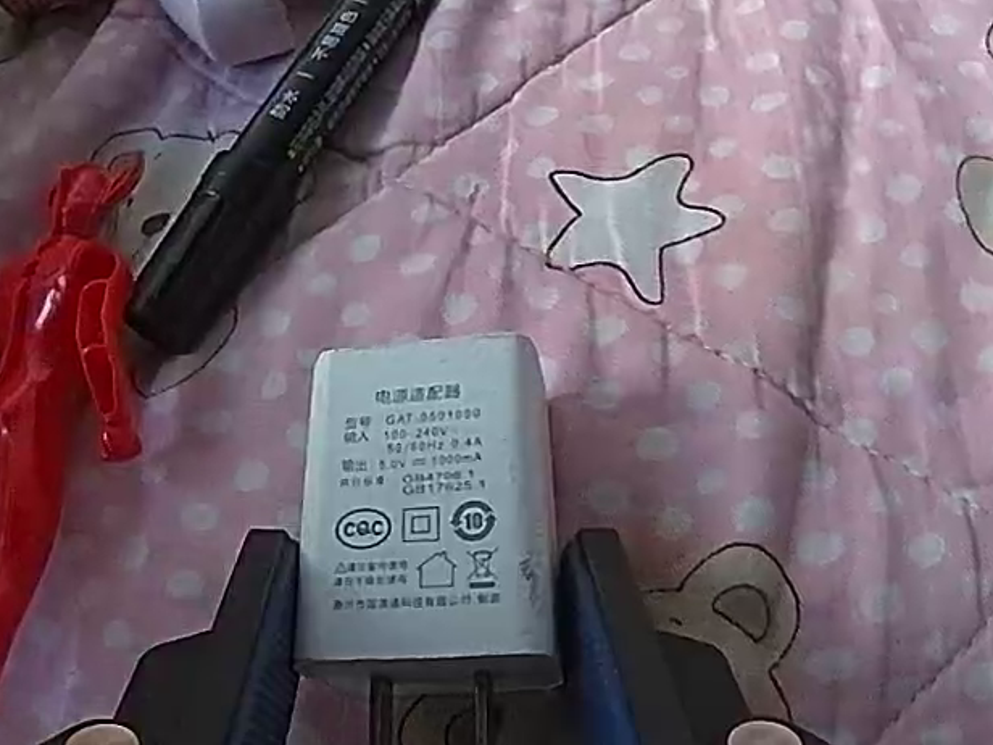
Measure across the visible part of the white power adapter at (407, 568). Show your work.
True size ~ 2.9 cm
Opposite edges: (300, 573), (551, 563)
Size in the image = sqrt((551 - 300)**2 + (573 - 563)**2) = 251 px
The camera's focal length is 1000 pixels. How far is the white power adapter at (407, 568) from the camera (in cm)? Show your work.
Depth = focal length * true size / size in the image = 1000 * 2.9 / 251 = 11.6 cm
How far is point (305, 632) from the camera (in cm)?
10.9
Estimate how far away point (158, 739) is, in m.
0.08
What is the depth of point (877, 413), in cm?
12.6
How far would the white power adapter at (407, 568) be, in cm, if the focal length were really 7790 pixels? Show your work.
Depth = focal length * true size / size in the image = 7790 * 2.9 / 251 = 90.0 cm
